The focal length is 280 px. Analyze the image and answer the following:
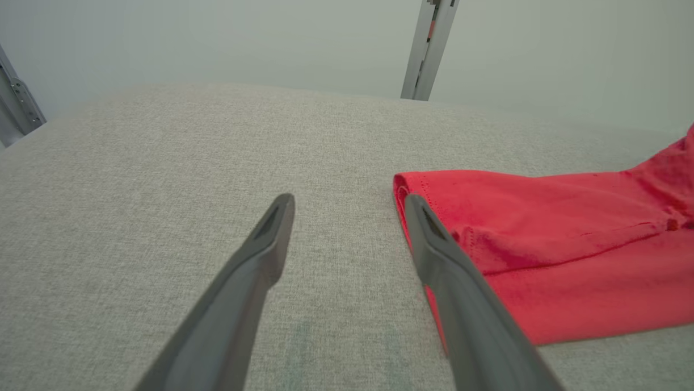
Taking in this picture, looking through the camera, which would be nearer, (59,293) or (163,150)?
(59,293)

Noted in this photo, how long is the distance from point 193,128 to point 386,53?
0.510 m

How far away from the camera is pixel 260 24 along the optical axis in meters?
0.590

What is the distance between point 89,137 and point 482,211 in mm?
370

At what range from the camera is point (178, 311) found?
5.95 inches

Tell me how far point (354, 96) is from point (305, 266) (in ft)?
0.948

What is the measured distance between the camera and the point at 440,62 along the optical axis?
2.145ft

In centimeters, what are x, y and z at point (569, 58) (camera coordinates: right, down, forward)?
(54.5, -33.5, 64.9)

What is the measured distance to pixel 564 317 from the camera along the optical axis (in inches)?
6.35

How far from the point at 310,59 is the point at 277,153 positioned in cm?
47.6

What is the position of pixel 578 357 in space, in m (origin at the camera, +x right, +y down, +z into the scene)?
(0.134, 0.094, 0.157)

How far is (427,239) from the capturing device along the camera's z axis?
84 millimetres

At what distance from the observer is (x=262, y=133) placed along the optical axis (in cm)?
28.3

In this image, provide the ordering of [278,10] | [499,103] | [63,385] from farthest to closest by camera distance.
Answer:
[499,103] → [278,10] → [63,385]

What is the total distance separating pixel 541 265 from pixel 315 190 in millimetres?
169

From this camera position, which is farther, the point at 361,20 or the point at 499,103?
the point at 499,103

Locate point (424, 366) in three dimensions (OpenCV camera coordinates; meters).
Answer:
(0.041, 0.091, 0.148)

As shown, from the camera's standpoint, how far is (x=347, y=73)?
66.5cm

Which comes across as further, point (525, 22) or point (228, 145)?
point (525, 22)

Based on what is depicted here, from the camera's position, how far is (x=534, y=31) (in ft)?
2.000

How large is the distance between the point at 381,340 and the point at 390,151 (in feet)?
0.585

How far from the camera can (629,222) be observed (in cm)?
21.2

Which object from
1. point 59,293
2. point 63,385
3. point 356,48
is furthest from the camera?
point 356,48
